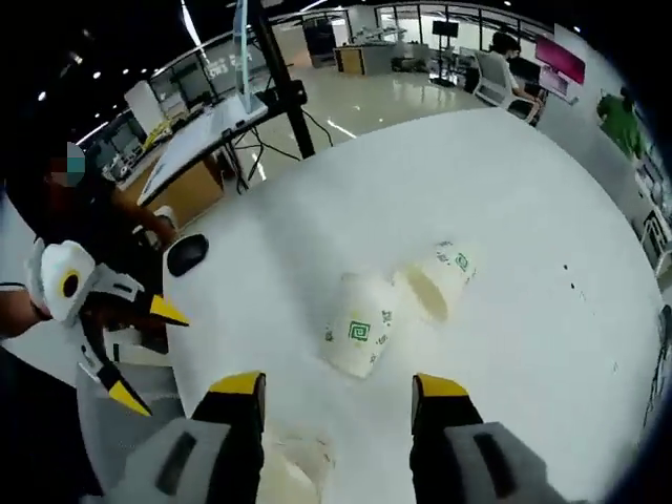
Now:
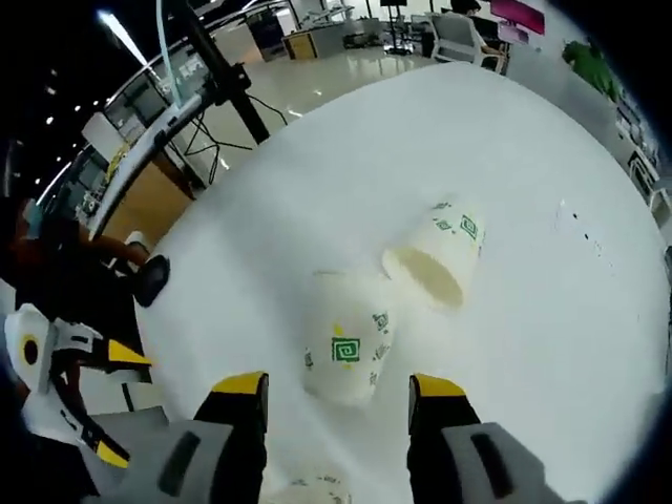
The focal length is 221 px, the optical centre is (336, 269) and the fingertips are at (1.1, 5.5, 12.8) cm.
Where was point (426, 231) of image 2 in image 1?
[429, 260]
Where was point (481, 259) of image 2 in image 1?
[468, 288]
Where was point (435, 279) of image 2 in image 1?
[429, 297]
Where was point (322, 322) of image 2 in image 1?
[343, 308]
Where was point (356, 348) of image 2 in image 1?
[366, 331]
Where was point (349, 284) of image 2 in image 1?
[367, 284]
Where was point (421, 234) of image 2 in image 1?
[425, 261]
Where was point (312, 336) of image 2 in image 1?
[335, 318]
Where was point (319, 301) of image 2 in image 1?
[342, 292]
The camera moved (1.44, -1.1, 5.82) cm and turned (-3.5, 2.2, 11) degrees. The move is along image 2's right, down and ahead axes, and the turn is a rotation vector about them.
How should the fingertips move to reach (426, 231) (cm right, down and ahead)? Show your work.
In image 1: (429, 260)
Lens distortion: small
Corrected for the turn = (429, 260) rotated by (3.5, -2.2, -11) degrees = (415, 230)
Parallax in x = 415 − 426 = -11 px
Pixels from centre = 415 − 336 = 79 px
Depth = (focal length × move right − pixels from centre × move ahead) / parallax = (221 × 1.44 − 79 × 5.82) / (-11) = (318.24 − 459.78) / (-11) = -141.54 / (-11) = 12.9 cm
Right of the camera ≈ 5.6 cm
Down from the camera ≈ -2.4 cm
Offset = (right, down, depth) − fingertips = (5.6, -2.4, 12.9) − (1.1, 5.5, 12.8) = (4.5, -7.9, 0.1) cm
Is that point where the fingertips would close? no
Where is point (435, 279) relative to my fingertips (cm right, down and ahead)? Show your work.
In image 1: (429, 297)
Lens distortion: small
Corrected for the turn = (429, 297) rotated by (3.5, -2.2, -11) degrees = (421, 266)
Parallax in x = 421 − 435 = -14 px
Pixels from centre = 421 − 336 = 85 px
Depth = (focal length × move right − pixels from centre × move ahead) / parallax = (221 × 1.44 − 85 × 5.82) / (-14) = (318.24 − 494.7) / (-14) = -176.46 / (-14) = 12.6 cm
Right of the camera ≈ 6.0 cm
Down from the camera ≈ 0.6 cm
Offset = (right, down, depth) − fingertips = (6.0, 0.6, 12.6) − (1.1, 5.5, 12.8) = (4.9, -4.9, -0.2) cm
Is that point where the fingertips would close? no
